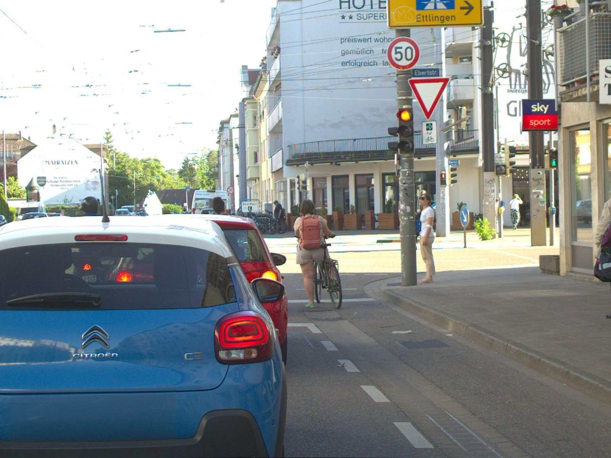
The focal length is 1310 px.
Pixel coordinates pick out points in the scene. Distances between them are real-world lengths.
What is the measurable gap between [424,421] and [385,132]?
214 feet

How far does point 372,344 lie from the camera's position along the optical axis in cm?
1531

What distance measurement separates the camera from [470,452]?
8473mm

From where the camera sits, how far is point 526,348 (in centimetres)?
1275

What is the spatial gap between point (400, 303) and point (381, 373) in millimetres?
8293

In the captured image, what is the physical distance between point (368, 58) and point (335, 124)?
13.5 feet

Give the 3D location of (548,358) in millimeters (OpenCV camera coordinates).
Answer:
(2206, 1170, 11936)

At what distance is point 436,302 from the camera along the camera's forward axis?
18.8 metres

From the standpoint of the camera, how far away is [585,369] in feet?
36.6

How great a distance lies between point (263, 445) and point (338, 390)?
5444 millimetres

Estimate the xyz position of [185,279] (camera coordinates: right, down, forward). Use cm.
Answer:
(-54, 23, 587)

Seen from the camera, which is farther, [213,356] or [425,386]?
[425,386]

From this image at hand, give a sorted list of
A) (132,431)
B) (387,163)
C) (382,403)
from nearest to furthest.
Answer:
(132,431) < (382,403) < (387,163)

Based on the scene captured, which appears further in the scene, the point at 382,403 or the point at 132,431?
the point at 382,403

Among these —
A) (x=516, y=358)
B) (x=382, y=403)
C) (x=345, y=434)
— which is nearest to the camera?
(x=345, y=434)

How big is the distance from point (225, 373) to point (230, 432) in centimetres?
25

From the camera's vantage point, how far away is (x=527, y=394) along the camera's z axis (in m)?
10.7

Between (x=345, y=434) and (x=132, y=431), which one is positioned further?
(x=345, y=434)

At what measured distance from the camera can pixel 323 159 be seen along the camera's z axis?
231 ft

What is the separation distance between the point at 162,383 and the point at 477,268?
24.1 m

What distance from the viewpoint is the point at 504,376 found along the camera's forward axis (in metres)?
11.8

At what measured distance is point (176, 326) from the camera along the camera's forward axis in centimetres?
568

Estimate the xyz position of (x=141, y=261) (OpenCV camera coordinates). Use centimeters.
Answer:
(-74, 15, 586)
